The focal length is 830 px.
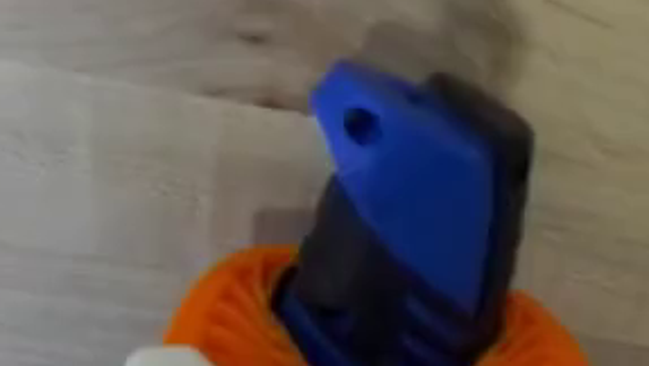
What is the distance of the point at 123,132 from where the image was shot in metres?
0.214

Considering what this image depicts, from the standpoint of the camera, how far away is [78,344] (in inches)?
9.19

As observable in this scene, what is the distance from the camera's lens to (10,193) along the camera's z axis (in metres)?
0.220

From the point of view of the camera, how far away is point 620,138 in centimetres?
20.8

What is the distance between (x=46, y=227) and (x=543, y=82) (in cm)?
13.4

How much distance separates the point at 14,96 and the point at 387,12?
0.094 metres

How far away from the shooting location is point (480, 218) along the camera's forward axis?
0.170 meters

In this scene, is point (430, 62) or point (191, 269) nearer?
point (430, 62)

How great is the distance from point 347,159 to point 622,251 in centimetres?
9.0

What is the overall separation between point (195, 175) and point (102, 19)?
0.044 m

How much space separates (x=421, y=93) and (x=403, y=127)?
1.1cm

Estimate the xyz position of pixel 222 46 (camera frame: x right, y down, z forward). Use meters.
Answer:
(-0.024, -0.033, 0.206)

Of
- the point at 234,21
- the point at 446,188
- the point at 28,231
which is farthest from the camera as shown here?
the point at 28,231

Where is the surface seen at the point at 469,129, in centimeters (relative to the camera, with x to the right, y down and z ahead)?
(3.0, -1.1, 17.0)

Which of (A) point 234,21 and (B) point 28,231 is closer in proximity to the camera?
(A) point 234,21

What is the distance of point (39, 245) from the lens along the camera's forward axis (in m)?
0.225

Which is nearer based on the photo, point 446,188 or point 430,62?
point 446,188

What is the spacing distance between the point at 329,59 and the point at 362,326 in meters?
0.068

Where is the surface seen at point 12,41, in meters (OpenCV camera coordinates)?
(-0.075, -0.034, 0.208)

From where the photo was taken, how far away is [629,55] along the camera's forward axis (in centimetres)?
20.1

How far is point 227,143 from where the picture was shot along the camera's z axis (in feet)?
0.700

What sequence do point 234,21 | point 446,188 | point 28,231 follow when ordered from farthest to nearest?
1. point 28,231
2. point 234,21
3. point 446,188

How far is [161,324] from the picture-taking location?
23.0cm
